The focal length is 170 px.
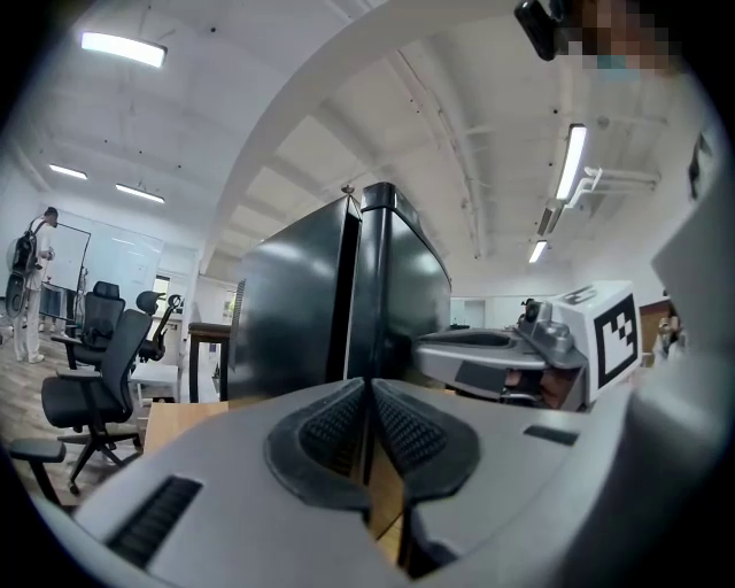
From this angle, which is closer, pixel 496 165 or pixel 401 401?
pixel 401 401

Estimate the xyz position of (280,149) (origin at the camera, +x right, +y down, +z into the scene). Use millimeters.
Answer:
(-1490, -2513, 2286)

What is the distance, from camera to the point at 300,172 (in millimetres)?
2850

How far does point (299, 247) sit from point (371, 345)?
15.5 cm

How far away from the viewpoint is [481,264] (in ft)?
16.999

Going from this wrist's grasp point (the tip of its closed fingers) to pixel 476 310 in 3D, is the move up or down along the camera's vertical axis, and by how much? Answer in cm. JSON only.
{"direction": "down", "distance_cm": 45.2}

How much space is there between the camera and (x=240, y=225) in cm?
423.7

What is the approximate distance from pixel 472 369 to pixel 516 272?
6415 mm

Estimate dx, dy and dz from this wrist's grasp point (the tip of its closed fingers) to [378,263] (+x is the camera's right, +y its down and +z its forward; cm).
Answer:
(0.0, -7.8, 2.1)

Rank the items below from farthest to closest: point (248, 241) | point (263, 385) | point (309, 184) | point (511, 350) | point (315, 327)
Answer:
1. point (248, 241)
2. point (309, 184)
3. point (263, 385)
4. point (315, 327)
5. point (511, 350)

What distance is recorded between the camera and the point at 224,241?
15.782ft

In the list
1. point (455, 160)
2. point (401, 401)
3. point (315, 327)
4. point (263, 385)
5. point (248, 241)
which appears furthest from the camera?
point (248, 241)

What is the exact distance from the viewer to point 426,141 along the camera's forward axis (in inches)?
77.42

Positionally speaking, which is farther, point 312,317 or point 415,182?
point 415,182

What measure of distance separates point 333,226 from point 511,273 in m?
6.396

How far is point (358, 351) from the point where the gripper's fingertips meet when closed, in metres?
0.026

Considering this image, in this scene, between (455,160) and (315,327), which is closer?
(315,327)

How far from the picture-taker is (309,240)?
0.195 metres

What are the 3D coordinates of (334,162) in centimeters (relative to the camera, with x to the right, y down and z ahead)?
(-57.5, -235.0, 259.9)

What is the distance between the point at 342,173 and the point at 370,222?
3.570 meters

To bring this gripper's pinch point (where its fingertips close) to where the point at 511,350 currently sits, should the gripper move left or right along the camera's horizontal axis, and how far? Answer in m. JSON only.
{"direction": "right", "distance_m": 0.106}

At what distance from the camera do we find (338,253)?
160 mm

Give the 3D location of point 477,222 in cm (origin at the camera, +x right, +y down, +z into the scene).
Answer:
(244.7, -164.1, 333.8)

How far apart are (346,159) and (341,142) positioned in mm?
507

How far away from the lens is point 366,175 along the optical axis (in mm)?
2737

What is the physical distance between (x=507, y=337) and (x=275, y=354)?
26.4 centimetres

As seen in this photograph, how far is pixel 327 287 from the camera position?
16.0 centimetres
